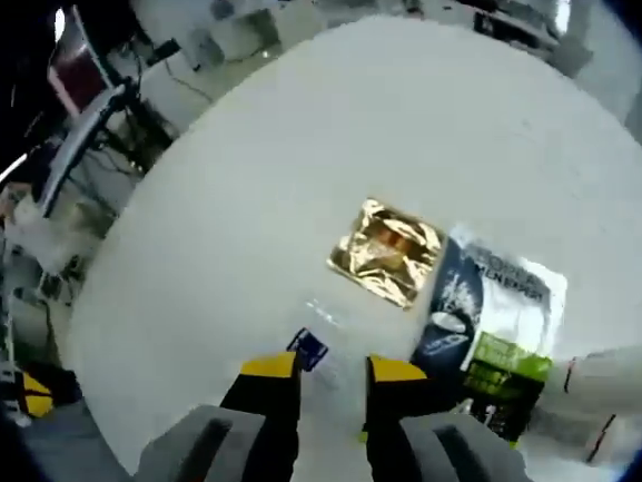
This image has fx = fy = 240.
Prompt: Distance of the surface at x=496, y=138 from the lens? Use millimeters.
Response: 195

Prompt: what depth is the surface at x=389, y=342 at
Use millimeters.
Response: 131

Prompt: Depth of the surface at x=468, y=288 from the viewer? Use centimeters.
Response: 13.2

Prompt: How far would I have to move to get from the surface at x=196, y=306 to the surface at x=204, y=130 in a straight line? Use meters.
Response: 0.241

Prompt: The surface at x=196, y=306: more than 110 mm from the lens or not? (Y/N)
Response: Y.

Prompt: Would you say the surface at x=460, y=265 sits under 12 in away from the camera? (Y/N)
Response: Y.

